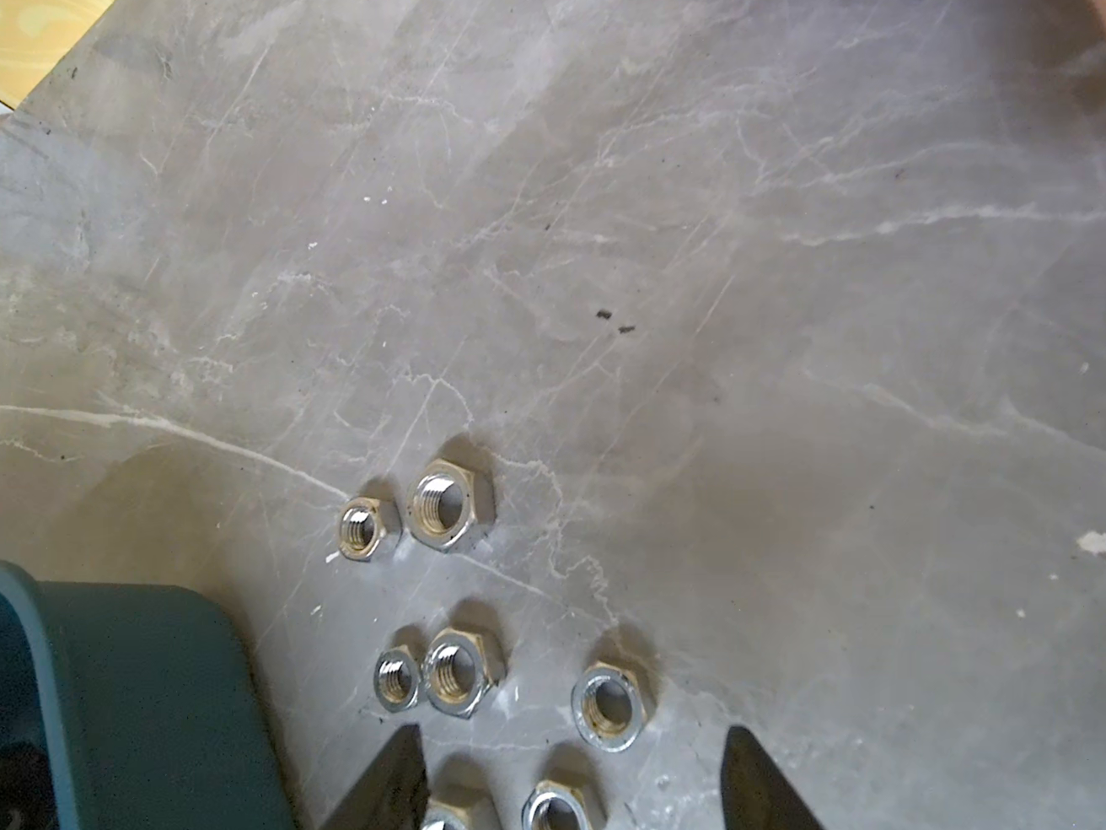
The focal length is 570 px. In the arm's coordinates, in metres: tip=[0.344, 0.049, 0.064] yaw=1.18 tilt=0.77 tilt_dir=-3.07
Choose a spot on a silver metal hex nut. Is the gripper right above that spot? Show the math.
Silver metal hex nut: at (565, 817)
Spot straight below the gripper: (655, 687)
Offset right in the picture ≈ -0.024 m
Offset up in the picture ≈ -0.033 m
Picture right, in the arm's axes = (cos(yaw), sin(yaw)) = (cos(1.18), sin(1.18)) = (0.381, 0.925)
Picture up, in the arm's axes = (-sin(yaw), cos(yaw)) = (-0.925, 0.381)
Move = offset right × picture right + offset up × picture up = -0.024 × (0.381, 0.925) + (-0.033) × (-0.925, 0.381) = (0.021, -0.035) m
Target = tip + move = (0.344, 0.049) + (0.021, -0.035) = (0.365, 0.014) m
Distance to move = √(0.021² + (-0.035)²) = 0.041 m
Lined up (within 0.02 m)? 0.041 ≥ 0.02, so no
